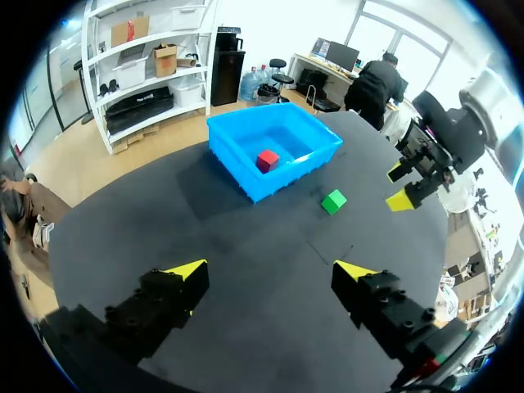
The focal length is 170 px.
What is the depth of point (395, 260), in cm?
27.4
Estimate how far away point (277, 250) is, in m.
0.24
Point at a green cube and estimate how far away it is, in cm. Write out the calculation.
Position in the image: (333, 201)
Edge pixels: (325, 210), (342, 193)
Apparent span = √((342 − 325)² + (210 − 193)²) = 24 px
True span ≈ 4.4 cm
Distance = focal length × true span ÷ apparent span = 170 × 4.4 ÷ 24 = 31.2 cm
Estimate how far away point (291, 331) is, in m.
0.18
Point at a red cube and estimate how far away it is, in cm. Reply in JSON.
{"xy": [268, 160], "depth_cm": 29.4}
